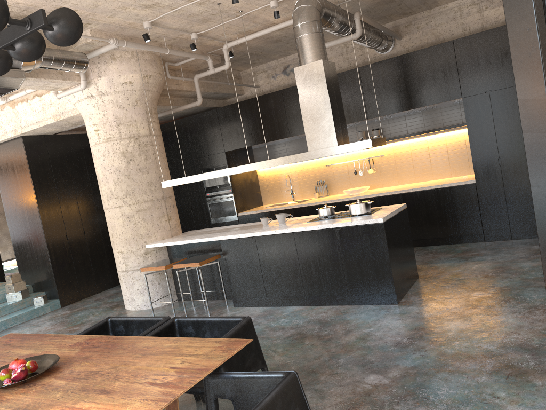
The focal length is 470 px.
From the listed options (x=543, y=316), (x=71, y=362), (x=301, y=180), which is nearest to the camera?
(x=71, y=362)

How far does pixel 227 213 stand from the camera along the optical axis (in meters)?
9.38

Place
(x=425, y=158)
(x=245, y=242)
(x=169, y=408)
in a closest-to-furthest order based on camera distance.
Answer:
(x=169, y=408) → (x=245, y=242) → (x=425, y=158)

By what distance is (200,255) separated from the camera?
645 cm

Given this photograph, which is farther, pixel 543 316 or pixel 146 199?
pixel 146 199

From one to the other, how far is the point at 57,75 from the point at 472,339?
568 cm

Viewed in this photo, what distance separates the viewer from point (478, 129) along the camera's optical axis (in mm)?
6912

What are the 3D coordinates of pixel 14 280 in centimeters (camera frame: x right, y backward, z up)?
(-437, -801, -128)

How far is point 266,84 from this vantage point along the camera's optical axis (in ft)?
31.6

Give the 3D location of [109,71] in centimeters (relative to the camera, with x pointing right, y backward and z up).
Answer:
(-225, -649, 183)

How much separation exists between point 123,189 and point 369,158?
14.7ft

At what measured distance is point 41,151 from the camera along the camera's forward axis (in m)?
8.27

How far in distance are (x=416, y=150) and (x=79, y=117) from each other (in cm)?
566

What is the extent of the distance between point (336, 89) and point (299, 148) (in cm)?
390

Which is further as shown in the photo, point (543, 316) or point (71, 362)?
point (543, 316)

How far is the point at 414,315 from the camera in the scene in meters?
4.65

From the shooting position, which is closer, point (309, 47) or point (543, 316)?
point (543, 316)

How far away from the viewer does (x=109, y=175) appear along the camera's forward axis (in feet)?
22.5

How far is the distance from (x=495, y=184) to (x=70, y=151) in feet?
23.9

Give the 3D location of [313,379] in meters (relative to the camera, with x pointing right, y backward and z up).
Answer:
(0.32, -3.70, -1.36)

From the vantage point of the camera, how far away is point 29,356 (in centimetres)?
313

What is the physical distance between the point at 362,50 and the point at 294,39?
4.37 feet

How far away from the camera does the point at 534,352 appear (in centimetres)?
346
